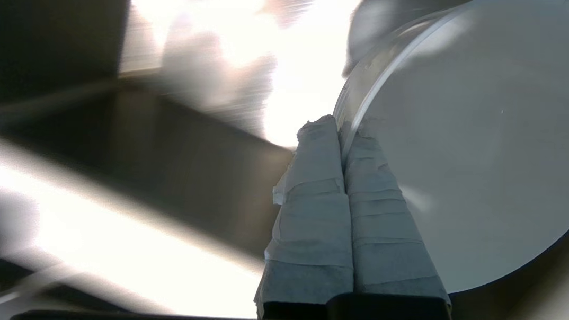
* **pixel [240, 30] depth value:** 43.0 cm.
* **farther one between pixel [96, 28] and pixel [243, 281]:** Pixel [96, 28].
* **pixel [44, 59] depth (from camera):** 35.1 cm.
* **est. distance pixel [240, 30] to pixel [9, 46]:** 23.2 cm.
